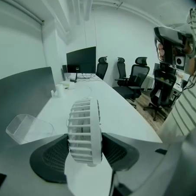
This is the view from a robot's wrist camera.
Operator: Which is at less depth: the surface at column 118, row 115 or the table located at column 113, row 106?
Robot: surface at column 118, row 115
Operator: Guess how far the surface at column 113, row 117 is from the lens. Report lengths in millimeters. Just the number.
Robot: 324
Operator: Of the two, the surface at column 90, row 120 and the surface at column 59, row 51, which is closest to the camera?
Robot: surface at column 90, row 120
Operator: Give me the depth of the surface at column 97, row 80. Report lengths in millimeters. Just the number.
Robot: 954
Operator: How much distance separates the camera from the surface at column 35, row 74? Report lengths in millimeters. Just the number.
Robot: 256
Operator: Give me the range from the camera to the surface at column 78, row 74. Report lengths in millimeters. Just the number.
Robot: 1345
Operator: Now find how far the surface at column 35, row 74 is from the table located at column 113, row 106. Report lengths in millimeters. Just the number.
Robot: 505
